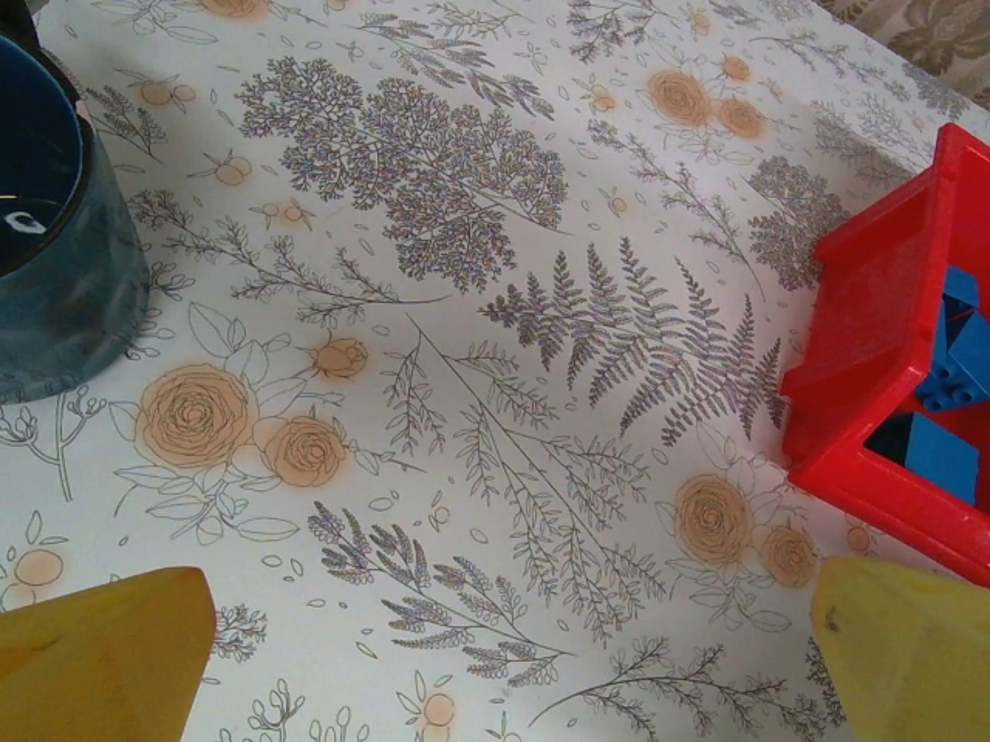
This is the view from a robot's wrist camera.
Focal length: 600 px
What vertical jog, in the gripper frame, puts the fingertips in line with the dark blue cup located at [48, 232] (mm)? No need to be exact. 39 mm up
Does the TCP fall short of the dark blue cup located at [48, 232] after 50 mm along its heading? yes
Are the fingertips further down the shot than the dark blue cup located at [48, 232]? yes
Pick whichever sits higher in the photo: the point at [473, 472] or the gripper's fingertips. the point at [473, 472]
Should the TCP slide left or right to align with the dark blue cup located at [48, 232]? left
